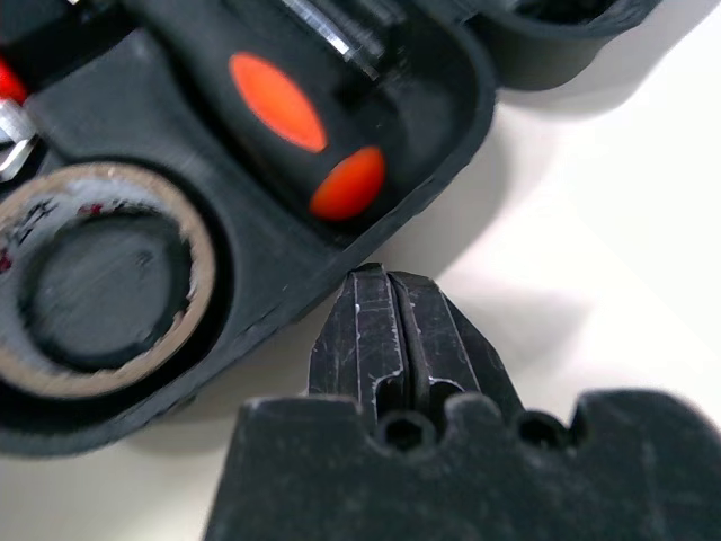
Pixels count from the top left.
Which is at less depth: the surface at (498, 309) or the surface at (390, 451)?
the surface at (390, 451)
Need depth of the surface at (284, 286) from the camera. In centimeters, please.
10.5 cm
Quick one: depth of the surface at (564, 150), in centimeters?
12.8 cm
